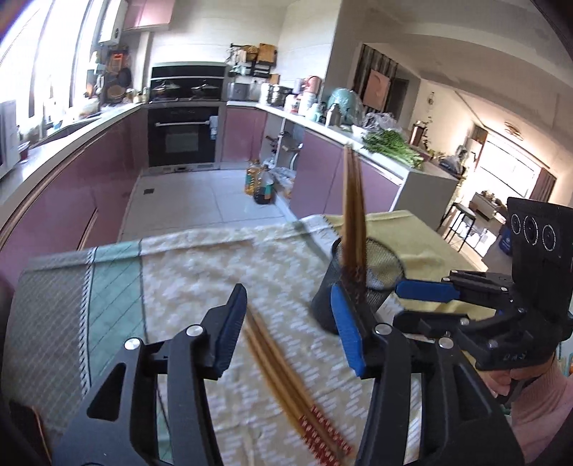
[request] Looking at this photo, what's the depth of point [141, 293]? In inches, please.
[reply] 9 in
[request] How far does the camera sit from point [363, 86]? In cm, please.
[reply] 298 cm
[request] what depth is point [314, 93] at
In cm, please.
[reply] 161 cm
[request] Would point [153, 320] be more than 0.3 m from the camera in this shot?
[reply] no
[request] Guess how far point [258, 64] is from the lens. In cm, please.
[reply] 218 cm
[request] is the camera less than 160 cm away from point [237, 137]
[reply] no
